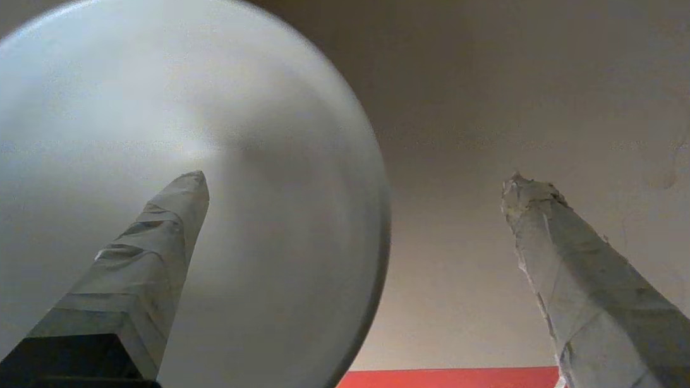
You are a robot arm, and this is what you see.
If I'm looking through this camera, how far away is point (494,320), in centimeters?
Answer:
15.1 cm
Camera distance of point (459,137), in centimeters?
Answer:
16.3 cm
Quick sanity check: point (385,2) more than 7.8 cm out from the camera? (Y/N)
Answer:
Y
